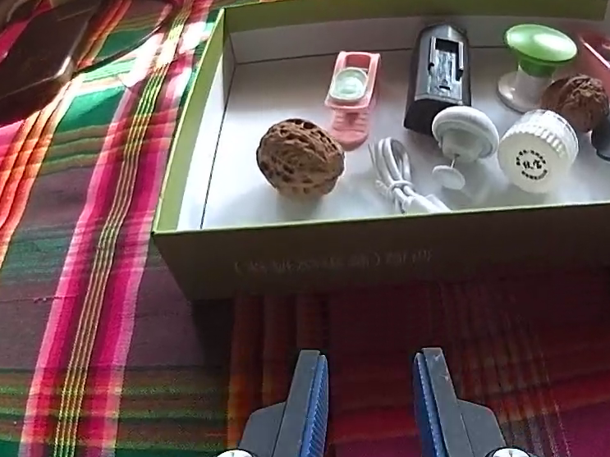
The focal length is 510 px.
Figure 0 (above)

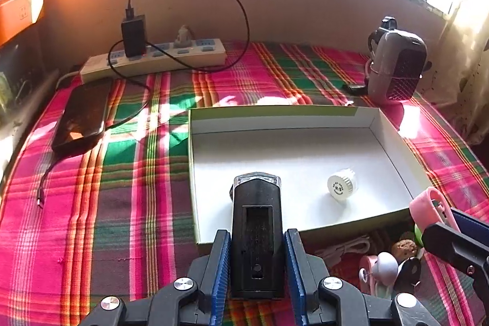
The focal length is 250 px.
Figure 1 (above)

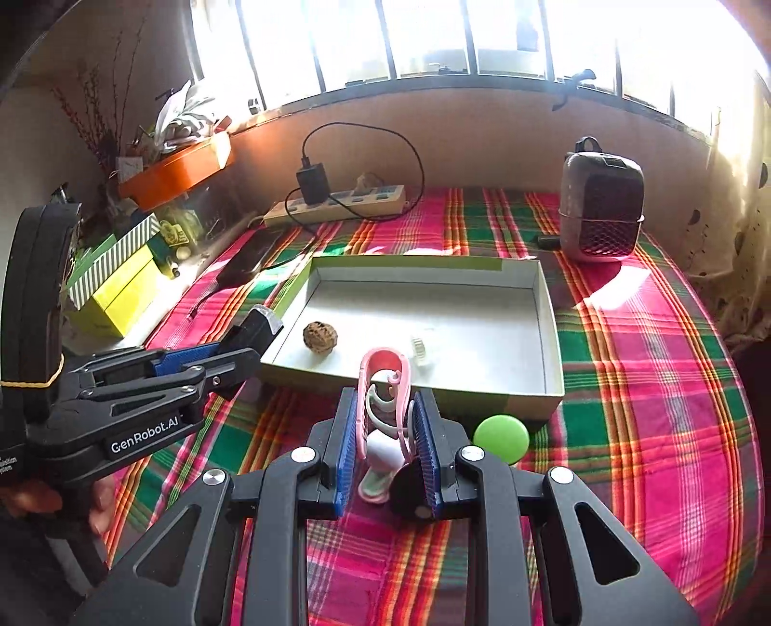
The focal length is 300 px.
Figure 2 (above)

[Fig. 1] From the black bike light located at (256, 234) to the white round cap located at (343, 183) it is 0.132 meters.
